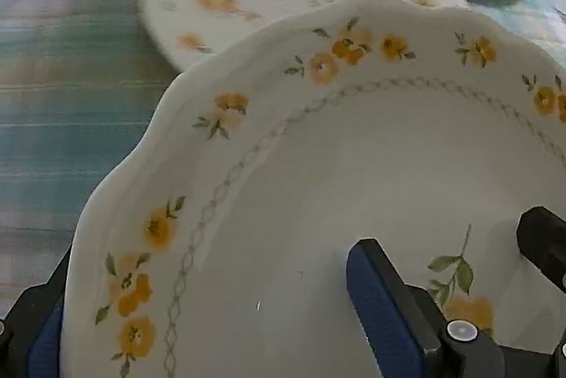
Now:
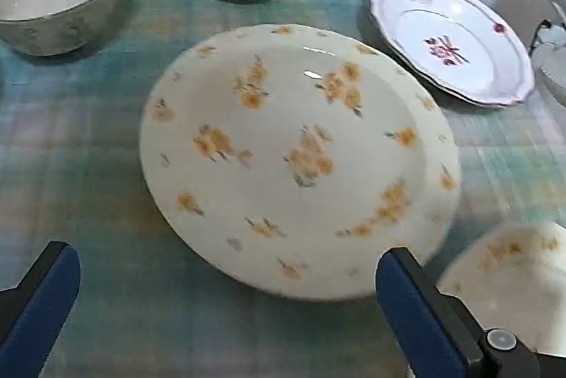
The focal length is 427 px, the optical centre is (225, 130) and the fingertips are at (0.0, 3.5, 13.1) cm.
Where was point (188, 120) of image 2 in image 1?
out of view
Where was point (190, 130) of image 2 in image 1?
out of view
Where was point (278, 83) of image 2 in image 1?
out of view
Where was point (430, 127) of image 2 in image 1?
out of view
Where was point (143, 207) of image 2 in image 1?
[146, 65]
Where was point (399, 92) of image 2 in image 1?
out of view
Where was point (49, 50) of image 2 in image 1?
out of view
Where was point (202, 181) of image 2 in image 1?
[208, 29]
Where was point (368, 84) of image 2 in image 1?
out of view
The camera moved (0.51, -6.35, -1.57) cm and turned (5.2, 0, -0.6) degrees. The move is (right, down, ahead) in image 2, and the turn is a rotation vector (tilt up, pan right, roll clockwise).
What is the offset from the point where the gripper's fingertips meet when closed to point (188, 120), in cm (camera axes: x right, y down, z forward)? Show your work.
Same point in image 1: out of view, so can't triangulate
Estimated depth ≈ 26.8 cm
Right of the camera = (x - centre x) × depth / focal length = (188 - 225) × 26.8 / 427 = -2.3 cm
Down from the camera = (y - centre y) × depth / focal length = (120 - 130) × 26.8 / 427 = -0.6 cm
From the fingertips = (right, down, depth) - fingertips = (-2.3, -0.6, 26.8) - (0.0, 3.5, 13.1) = (-2.3, -4.1, 13.7) cm
Between the fingers? no
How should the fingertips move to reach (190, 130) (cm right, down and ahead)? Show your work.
Same point in image 1: out of view, so can't triangulate
Estimated depth ≈ 26.6 cm
Right of the camera = (x - centre x) × depth / focal length = (190 - 225) × 26.6 / 427 = -2.2 cm
Down from the camera = (y - centre y) × depth / focal length = (130 - 130) × 26.6 / 427 = 0.0 cm
From the fingertips = (right, down, depth) - fingertips = (-2.2, 0.0, 26.6) - (0.0, 3.5, 13.1) = (-2.2, -3.5, 13.5) cm
Between the fingers? no
